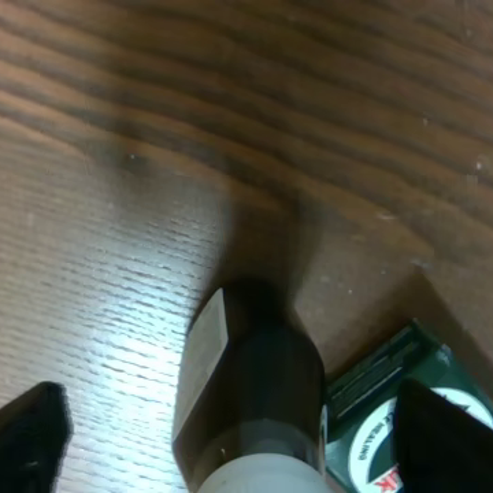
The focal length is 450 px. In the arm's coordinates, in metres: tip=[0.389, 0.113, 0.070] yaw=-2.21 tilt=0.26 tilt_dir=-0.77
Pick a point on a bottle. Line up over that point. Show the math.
Bottle: at (249, 423)
Where the gripper would land: (213, 392)
Offset right in the image: about 0.007 m
Offset up in the image: about -0.001 m
Image right, in the arm's axes = (cos(yaw), sin(yaw)) = (cos(-2.21), sin(-2.21)) = (-0.597, -0.803)
Image up, in the arm's axes = (-sin(yaw), cos(yaw)) = (0.803, -0.597)
Move = offset right * image right + offset up * image up = 0.007 * (-0.597, -0.803) + (-0.001) * (0.803, -0.597) = (-0.005, -0.005) m
Target = tip + move = (0.389, 0.113) + (-0.005, -0.005) = (0.384, 0.108) m
Length of the move = sqrt((-0.005)^2 + (-0.005)^2) = 0.007 m
Lined up to begin with (within 0.02 m)? 0.007 < 0.02, so yes
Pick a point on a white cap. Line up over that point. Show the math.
White cap: at (256, 473)
Where the gripper would land: (213, 392)
Offset right in the image: about 0.007 m
Offset up in the image: about -0.001 m
Image right, in the arm's axes = (cos(yaw), sin(yaw)) = (cos(-2.21), sin(-2.21)) = (-0.597, -0.803)
Image up, in the arm's axes = (-sin(yaw), cos(yaw)) = (0.803, -0.597)
Move = offset right * image right + offset up * image up = 0.007 * (-0.597, -0.803) + (-0.001) * (0.803, -0.597) = (-0.005, -0.005) m
Target = tip + move = (0.389, 0.113) + (-0.005, -0.005) = (0.384, 0.108) m
Length of the move = sqrt((-0.005)^2 + (-0.005)^2) = 0.007 m
Lined up to begin with (within 0.02 m)? 0.007 < 0.02, so yes
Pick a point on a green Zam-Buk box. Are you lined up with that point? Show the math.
Green Zam-Buk box: at (411, 356)
Where the gripper would land: (213, 392)
Offset right in the image: about 0.073 m
Offset up in the image: about -0.018 m (measured parallel to the ground, though from here the point appears above the landing spot)
Image right, in the arm's axes = (cos(yaw), sin(yaw)) = (cos(-2.21), sin(-2.21)) = (-0.597, -0.803)
Image up, in the arm's axes = (-sin(yaw), cos(yaw)) = (0.803, -0.597)
Move = offset right * image right + offset up * image up = 0.073 * (-0.597, -0.803) + (-0.018) * (0.803, -0.597) = (-0.058, -0.048) m
Target = tip + move = (0.389, 0.113) + (-0.058, -0.048) = (0.331, 0.065) m
Length of the move = sqrt((-0.058)^2 + (-0.048)^2) = 0.075 m
Lined up (within 0.02 m)? 0.075 >= 0.02, so no
